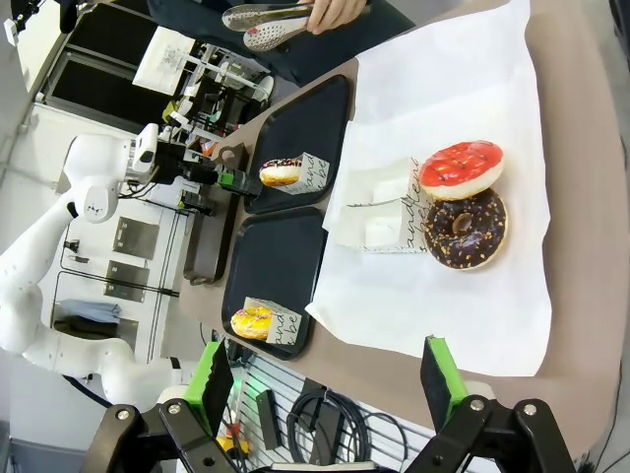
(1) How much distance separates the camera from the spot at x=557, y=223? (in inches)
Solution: 11.4 inches
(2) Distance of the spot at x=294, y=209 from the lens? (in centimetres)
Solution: 66.5 centimetres
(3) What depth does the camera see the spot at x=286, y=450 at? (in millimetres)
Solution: 754 millimetres
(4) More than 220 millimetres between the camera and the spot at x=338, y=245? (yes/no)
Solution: Yes
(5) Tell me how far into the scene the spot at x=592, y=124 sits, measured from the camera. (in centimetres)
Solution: 26.9 centimetres
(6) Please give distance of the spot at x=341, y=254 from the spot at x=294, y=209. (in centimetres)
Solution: 20.8 centimetres
